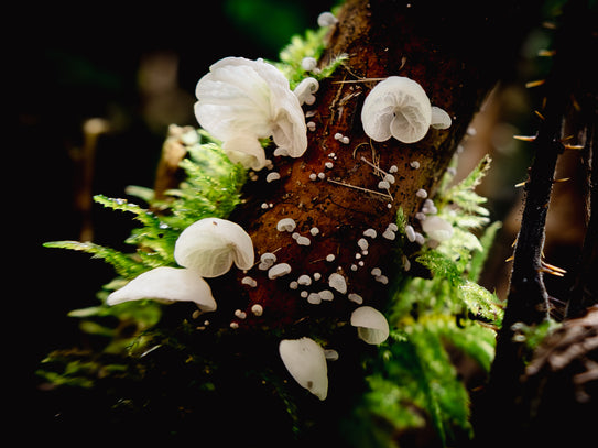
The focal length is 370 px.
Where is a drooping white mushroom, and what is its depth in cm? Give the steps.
Location: (250, 110)
Endpoints: (206, 74), (302, 154)
Size in pixels = sqrt((302 - 206)**2 + (154 - 74)**2) = 125 px
True size ~ 1.9 cm
Distance from the camera = focal length * true size / size in pixels = 370 * 1.9 / 125 = 5.6 cm
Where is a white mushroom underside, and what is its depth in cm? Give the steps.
Location: (166, 288)
Endpoints: (110, 294), (210, 290)
Size in pixels = sqrt((210 - 110)**2 + (294 - 290)**2) = 100 px
True size ~ 1.4 cm
Distance from the camera = focal length * true size / size in pixels = 370 * 1.4 / 100 = 5.2 cm
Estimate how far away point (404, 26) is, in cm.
6.3
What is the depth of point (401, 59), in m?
0.06
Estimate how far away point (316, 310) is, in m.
0.06
